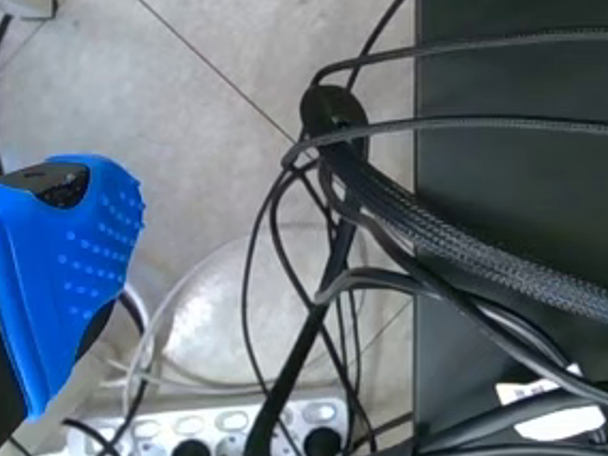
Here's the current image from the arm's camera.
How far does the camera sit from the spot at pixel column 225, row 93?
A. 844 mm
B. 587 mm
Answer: A
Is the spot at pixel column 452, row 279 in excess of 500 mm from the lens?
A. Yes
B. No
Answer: B
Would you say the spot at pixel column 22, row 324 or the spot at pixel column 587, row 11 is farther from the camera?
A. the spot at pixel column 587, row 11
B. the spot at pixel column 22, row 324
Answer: A
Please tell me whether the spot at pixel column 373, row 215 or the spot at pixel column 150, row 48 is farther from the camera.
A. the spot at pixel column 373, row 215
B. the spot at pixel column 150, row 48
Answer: B
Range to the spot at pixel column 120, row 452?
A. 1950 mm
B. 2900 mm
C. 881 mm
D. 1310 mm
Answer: C
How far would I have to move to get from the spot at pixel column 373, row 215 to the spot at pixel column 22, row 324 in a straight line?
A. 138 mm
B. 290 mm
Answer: B
